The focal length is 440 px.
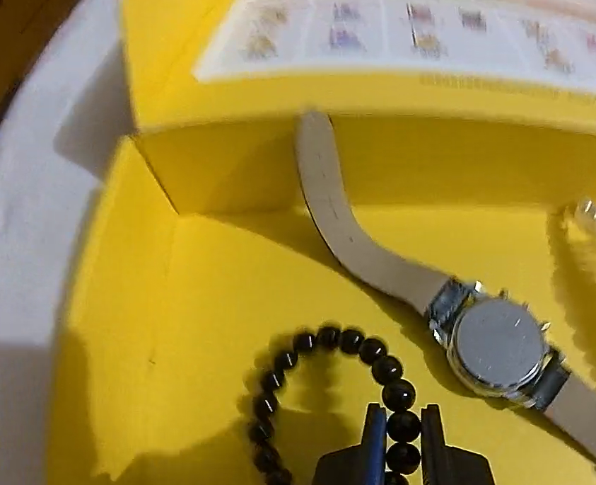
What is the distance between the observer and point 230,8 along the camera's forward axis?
21.8cm

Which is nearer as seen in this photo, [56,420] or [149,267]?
[56,420]

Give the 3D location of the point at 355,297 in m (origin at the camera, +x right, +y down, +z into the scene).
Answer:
(0.022, 0.021, 0.169)

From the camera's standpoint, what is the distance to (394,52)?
0.170 meters

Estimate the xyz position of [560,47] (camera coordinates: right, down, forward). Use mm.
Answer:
(123, -104, 176)

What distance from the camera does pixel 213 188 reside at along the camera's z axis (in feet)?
0.610

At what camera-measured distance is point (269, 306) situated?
6.80 inches

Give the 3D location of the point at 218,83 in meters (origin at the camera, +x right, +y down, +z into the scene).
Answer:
(-0.035, -0.065, 0.169)

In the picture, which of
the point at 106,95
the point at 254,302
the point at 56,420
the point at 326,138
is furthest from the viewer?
the point at 106,95

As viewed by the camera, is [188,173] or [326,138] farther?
[188,173]

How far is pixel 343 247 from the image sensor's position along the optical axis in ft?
0.563

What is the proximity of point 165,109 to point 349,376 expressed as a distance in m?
0.125

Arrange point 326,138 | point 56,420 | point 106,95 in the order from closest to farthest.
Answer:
point 56,420 < point 326,138 < point 106,95

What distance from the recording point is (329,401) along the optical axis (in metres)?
0.149

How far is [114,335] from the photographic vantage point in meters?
0.145

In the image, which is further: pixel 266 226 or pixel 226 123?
pixel 266 226

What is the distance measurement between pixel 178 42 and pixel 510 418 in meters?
0.212

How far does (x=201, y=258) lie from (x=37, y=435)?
0.108 meters

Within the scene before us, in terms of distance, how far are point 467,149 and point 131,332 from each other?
145 millimetres

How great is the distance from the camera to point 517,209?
179 mm

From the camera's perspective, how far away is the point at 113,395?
5.45 inches

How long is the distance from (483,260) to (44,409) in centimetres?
19.9

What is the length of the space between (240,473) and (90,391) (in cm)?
6.1
